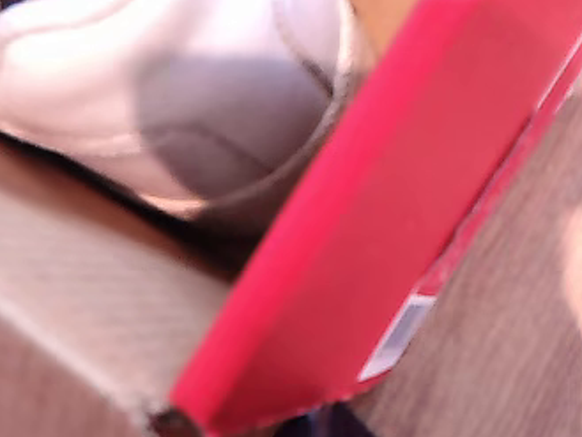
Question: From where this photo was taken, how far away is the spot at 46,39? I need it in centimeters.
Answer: ~12.1 cm

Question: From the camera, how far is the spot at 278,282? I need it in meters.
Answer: ~0.087 m

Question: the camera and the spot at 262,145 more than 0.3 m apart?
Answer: no

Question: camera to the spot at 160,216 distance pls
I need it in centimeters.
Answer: ~18.6 cm

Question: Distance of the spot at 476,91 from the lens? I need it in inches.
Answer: ~4.1 in

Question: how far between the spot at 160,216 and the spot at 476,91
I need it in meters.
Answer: ~0.099 m

